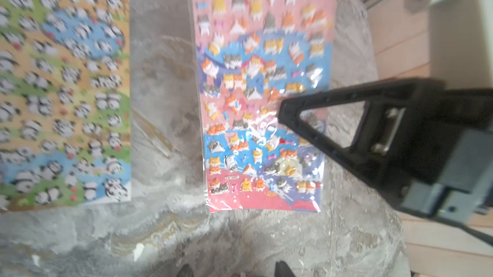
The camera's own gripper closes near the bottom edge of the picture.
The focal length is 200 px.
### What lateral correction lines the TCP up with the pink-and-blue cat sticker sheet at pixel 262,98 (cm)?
2.0 to the right

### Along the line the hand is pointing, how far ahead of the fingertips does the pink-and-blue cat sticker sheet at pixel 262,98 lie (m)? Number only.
0.085

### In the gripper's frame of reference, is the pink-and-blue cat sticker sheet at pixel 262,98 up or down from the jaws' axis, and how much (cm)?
5.8 up

